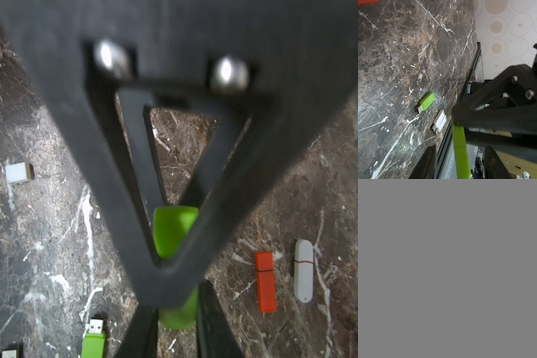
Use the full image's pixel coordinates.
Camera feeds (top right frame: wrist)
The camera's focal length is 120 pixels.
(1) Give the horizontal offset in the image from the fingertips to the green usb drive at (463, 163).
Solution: right: 2 mm
